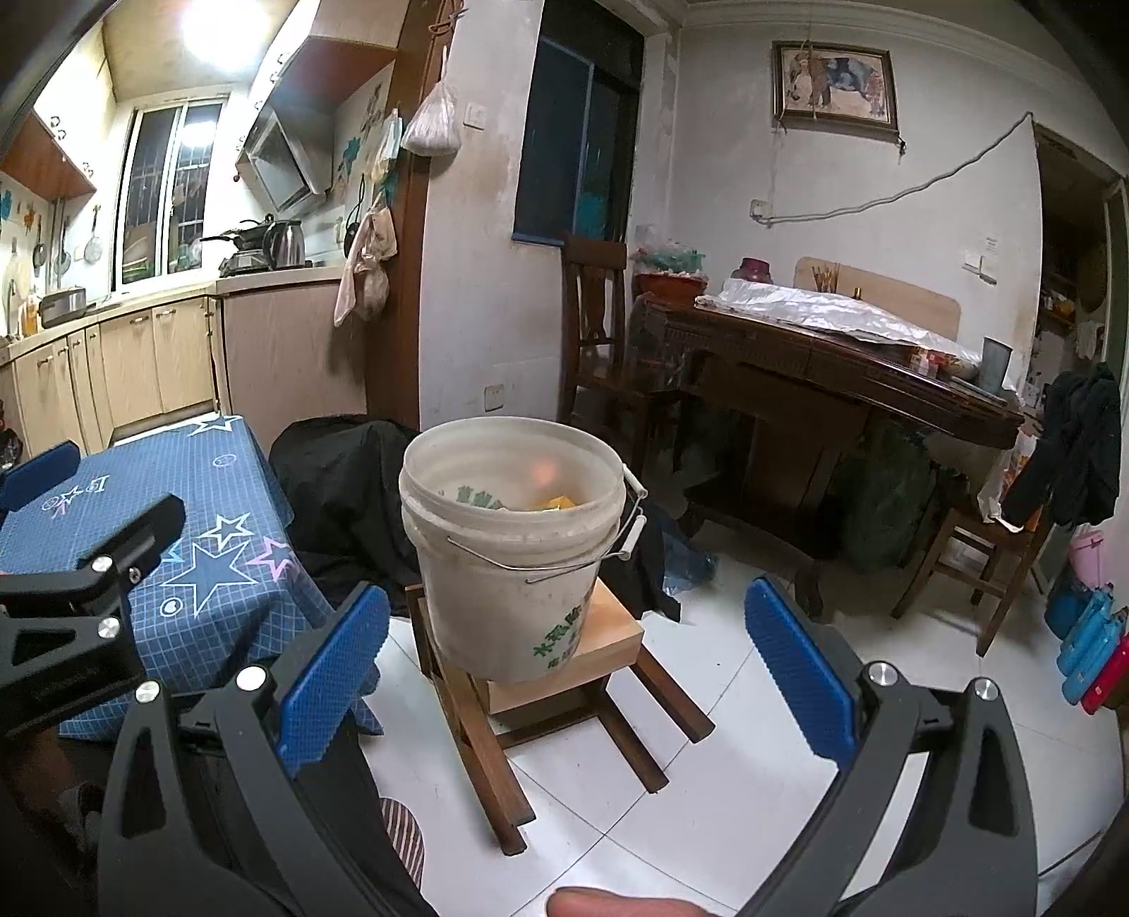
Find the true width of the white bucket at (472, 475).
Options: 22 cm | 10 cm
22 cm
How much distance separates the camera from the white bucket at (472, 475)?
Options: 36 cm | 58 cm
58 cm
